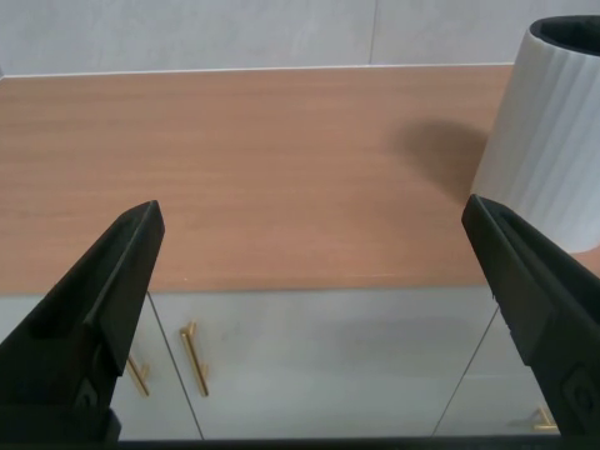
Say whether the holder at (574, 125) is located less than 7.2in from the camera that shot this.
Nope.
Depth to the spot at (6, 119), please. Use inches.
27.1in.
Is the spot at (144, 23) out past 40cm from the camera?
Yep.
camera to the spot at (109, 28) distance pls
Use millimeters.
802mm.
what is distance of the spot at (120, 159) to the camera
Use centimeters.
58.1cm.
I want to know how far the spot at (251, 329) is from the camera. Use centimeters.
48.0cm.
